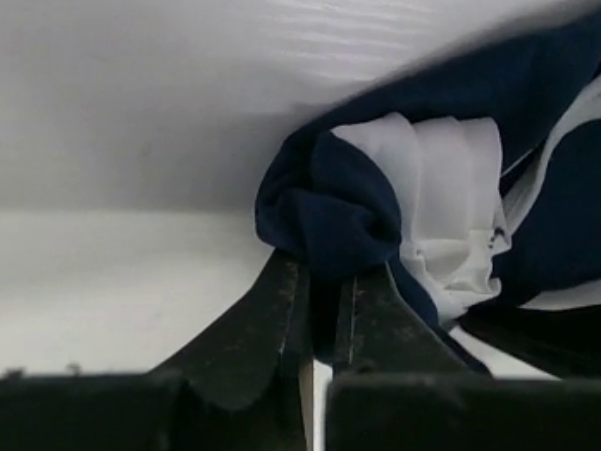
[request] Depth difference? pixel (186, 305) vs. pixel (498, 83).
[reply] Pixel (186, 305) is farther by 3.8 centimetres.
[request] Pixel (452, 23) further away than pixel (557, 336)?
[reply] no
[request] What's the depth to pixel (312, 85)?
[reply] Its depth is about 13.3 centimetres.
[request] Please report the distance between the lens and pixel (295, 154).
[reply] Roughly 14.3 centimetres.
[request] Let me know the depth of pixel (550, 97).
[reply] Around 14.6 centimetres.
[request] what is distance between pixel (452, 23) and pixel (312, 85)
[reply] About 3.0 centimetres.
